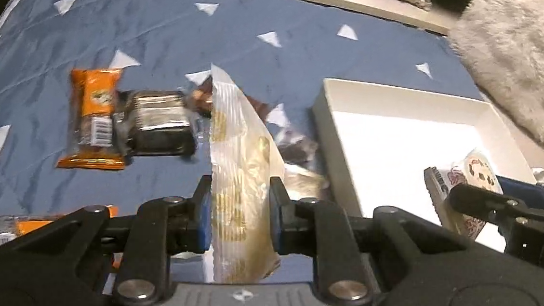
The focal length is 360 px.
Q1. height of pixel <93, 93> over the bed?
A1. It's 2.2 centimetres up.

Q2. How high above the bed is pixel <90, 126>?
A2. It's 2.0 centimetres up.

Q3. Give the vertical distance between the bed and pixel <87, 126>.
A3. It's 1.9 centimetres up.

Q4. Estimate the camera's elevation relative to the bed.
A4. The camera is at 27.8 centimetres.

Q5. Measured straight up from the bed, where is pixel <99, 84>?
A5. Its height is 2.0 centimetres.

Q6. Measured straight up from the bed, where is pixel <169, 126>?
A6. It's 1.7 centimetres up.

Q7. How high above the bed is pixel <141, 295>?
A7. It's 21.0 centimetres up.

